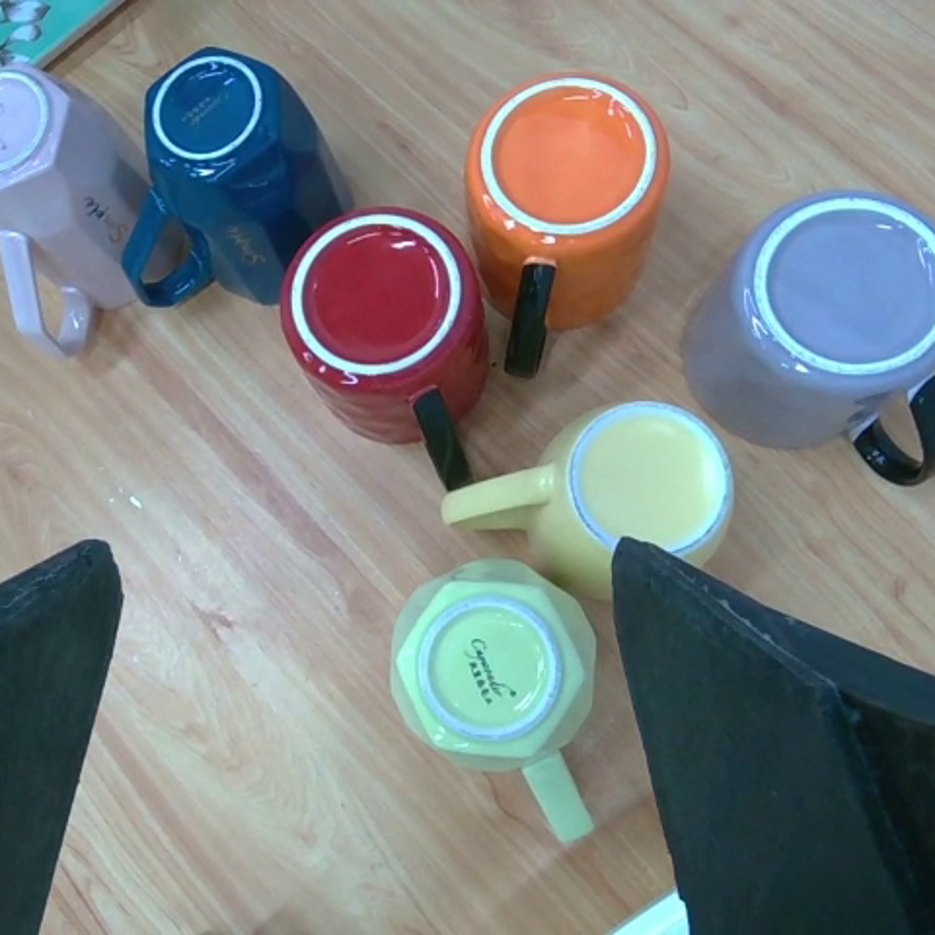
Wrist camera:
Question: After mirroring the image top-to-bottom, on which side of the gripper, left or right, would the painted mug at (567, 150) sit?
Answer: right

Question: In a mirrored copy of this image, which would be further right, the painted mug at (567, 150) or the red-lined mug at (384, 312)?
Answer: the red-lined mug

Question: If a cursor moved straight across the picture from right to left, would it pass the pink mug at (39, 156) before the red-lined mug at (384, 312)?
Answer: no

